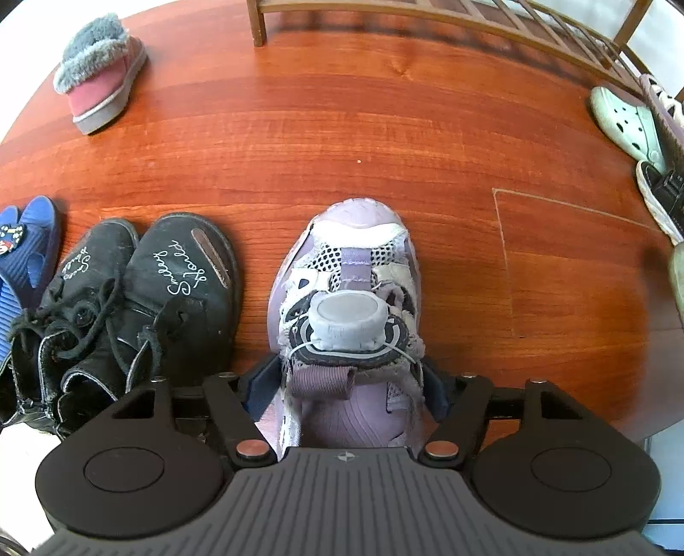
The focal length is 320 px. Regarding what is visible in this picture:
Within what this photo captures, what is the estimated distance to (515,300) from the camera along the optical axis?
20.5cm

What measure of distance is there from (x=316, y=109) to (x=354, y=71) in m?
0.074

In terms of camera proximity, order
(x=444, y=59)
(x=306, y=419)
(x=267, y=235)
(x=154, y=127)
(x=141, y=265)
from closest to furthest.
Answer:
1. (x=306, y=419)
2. (x=141, y=265)
3. (x=267, y=235)
4. (x=154, y=127)
5. (x=444, y=59)

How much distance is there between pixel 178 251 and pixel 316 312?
102 millimetres

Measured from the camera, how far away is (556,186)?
0.243m

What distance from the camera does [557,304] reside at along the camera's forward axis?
20.6cm

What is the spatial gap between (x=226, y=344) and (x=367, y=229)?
0.328ft

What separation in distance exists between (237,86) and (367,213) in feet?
0.743

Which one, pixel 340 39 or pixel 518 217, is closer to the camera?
pixel 518 217

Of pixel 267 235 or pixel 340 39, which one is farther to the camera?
pixel 340 39

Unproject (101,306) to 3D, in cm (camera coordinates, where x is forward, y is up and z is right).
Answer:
(11.9, -1.1, -11.8)

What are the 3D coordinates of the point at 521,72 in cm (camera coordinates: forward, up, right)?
(30.7, 27.4, 22.5)

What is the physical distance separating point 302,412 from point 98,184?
0.284m

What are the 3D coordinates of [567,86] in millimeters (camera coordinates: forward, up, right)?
(312, 277, 309)

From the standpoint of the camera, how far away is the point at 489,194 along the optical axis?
233mm

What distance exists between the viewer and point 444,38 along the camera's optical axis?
31.6 cm

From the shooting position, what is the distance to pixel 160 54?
0.293 metres

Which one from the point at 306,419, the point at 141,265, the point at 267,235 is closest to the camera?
the point at 306,419

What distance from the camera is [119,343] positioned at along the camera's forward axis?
111 millimetres

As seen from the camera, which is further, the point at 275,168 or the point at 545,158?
the point at 545,158

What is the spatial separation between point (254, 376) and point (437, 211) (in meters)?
0.173

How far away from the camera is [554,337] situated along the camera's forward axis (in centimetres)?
19.7

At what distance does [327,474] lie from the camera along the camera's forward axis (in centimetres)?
5.3
